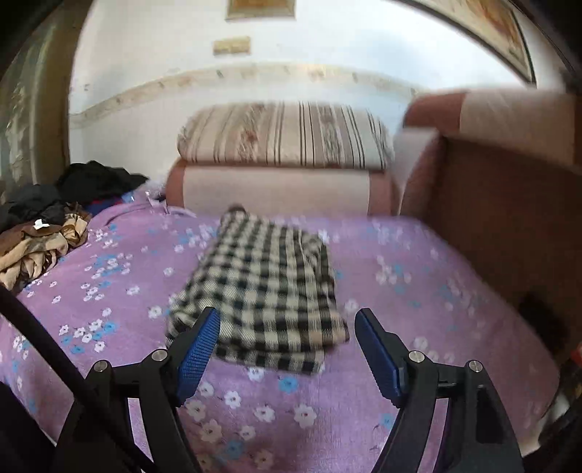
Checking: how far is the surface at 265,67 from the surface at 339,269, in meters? 0.903 meters
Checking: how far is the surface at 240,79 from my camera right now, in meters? 0.747 meters
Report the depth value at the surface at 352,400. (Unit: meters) 0.195 meters
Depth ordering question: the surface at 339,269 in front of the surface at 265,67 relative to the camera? yes
